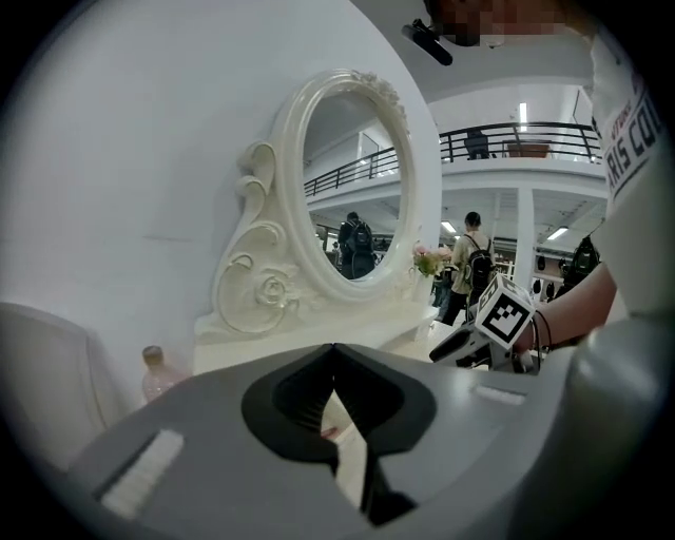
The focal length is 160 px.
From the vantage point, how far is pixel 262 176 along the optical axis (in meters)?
0.212

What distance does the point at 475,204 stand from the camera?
2650mm

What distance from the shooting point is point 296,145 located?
22.4cm

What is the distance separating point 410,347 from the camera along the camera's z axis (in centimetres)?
44.2

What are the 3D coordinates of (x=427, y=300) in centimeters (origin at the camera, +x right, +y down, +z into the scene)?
(46.3, 16.2, 71.5)

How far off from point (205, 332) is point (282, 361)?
0.205 m

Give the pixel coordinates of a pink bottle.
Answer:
[157,369]

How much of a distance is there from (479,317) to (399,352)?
29.3 cm

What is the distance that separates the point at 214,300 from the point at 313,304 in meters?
0.183

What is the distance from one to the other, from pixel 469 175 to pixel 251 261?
3.369 meters

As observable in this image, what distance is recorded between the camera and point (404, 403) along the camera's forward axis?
46mm

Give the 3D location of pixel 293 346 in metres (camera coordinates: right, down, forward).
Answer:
(-0.071, 0.138, 0.256)

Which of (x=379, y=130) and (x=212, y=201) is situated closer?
(x=212, y=201)

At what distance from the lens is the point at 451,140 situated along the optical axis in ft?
7.400

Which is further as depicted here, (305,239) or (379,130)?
(379,130)

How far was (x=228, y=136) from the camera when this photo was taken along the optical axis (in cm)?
19.5

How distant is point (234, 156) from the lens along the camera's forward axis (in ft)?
0.693

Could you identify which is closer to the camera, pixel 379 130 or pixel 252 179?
pixel 252 179
